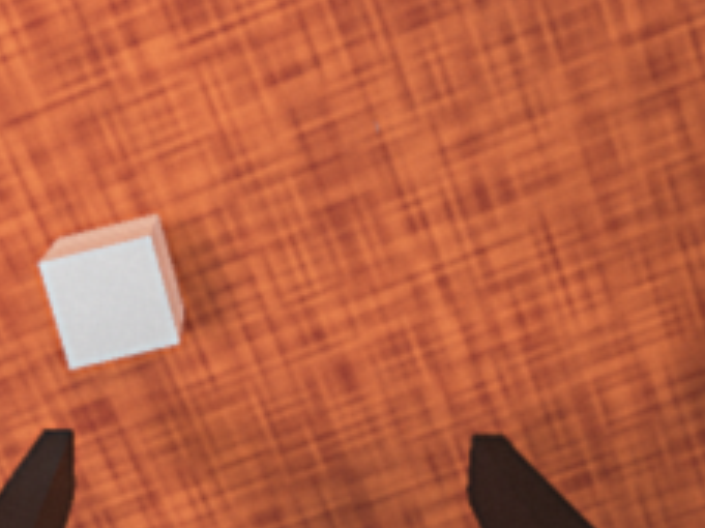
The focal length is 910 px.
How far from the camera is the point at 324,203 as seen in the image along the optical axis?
0.587 ft

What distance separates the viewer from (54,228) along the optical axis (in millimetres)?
172

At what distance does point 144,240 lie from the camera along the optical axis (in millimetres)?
155

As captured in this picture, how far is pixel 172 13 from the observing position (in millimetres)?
166

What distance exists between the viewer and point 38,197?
0.559 ft

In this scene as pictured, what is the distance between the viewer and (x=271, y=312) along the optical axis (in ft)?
0.60

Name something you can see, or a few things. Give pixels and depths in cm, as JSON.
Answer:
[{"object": "cube", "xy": [113, 290], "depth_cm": 15.7}]

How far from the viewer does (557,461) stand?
0.20m
